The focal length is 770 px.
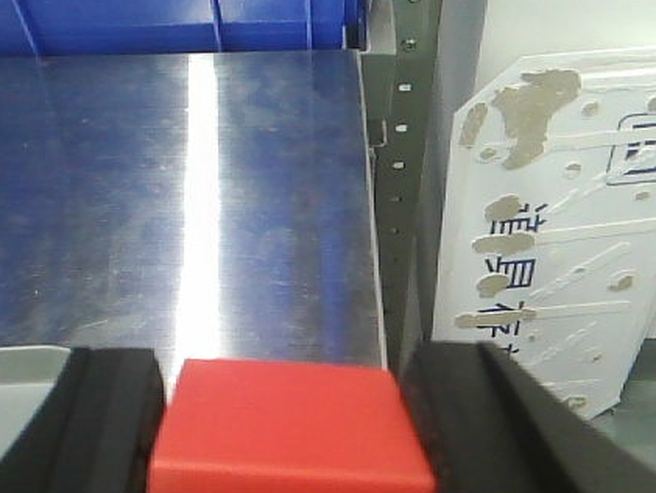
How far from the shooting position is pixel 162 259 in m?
0.41

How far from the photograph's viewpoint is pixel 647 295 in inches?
42.53

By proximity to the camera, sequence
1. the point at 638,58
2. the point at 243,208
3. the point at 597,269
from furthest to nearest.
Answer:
the point at 597,269 → the point at 638,58 → the point at 243,208

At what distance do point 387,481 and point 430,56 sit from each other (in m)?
0.67

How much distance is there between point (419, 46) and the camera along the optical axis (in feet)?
2.33

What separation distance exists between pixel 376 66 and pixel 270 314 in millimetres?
250

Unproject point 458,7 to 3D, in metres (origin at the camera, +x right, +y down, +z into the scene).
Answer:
(0.140, -0.257, 0.823)

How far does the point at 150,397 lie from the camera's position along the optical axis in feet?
0.33

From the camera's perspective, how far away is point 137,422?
9.2cm

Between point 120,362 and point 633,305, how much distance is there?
3.549ft

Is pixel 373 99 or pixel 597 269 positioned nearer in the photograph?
pixel 373 99

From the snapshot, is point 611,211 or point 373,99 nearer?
point 373,99

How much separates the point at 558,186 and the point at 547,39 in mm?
189

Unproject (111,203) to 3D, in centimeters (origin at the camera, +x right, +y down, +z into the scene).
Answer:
(-12.6, -2.5, 44.5)

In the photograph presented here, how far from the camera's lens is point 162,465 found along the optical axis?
87 millimetres

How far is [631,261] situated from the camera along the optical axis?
40.47 inches

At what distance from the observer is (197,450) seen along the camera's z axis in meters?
0.09

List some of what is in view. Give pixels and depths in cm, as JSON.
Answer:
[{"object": "matte red block", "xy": [290, 457], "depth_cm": 9.0}]
